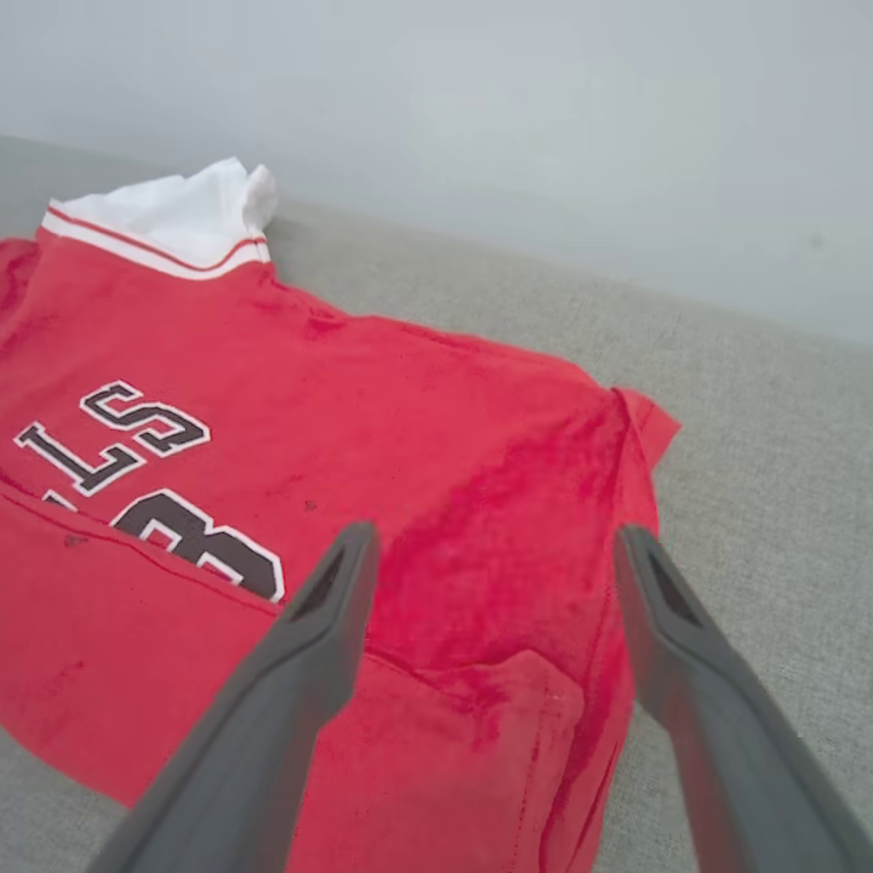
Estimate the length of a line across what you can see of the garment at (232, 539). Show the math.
Real size ≈ 23.0 cm
Opposite edges: (87, 783), (367, 316)
Size in the image = √((367 − 87)² + (783 − 316)²) = 545 px
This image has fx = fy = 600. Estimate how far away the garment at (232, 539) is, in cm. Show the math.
Distance = focal length × real size / size in the image = 600 × 23.0 / 545 = 25.3 cm
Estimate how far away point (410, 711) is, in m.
0.198
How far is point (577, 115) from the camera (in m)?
0.488
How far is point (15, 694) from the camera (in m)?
0.199
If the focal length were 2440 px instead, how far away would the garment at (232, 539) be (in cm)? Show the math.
Distance = focal length × real size / size in the image = 2440 × 23.0 / 545 = 103.0 cm
